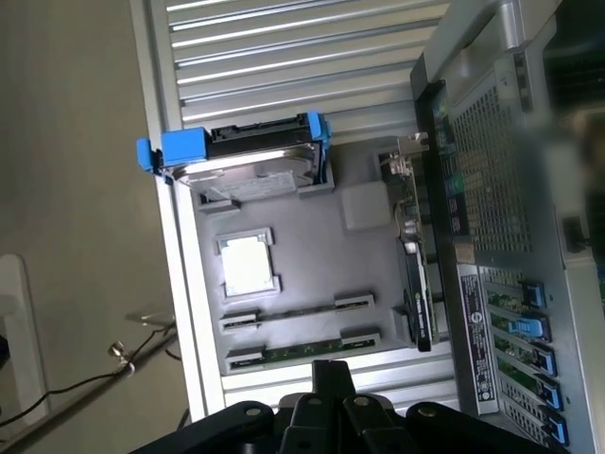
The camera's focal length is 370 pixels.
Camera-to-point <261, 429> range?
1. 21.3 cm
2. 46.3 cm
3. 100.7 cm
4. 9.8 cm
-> 4
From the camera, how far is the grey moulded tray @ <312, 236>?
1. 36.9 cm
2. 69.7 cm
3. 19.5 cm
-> 1
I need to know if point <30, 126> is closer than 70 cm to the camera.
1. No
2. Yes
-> 1
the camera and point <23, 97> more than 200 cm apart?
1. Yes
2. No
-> 2
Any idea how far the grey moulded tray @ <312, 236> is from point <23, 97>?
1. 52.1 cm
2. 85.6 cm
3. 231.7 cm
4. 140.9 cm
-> 4
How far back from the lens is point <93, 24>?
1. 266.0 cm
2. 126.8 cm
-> 2
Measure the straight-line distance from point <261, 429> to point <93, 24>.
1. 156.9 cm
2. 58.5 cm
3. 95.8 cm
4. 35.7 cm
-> 1
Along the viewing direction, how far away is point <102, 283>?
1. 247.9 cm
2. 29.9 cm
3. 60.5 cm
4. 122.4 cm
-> 4
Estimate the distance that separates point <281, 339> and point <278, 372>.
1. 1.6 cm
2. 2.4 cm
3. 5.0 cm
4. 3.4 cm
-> 4
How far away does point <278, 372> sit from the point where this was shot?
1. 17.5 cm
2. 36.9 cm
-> 2
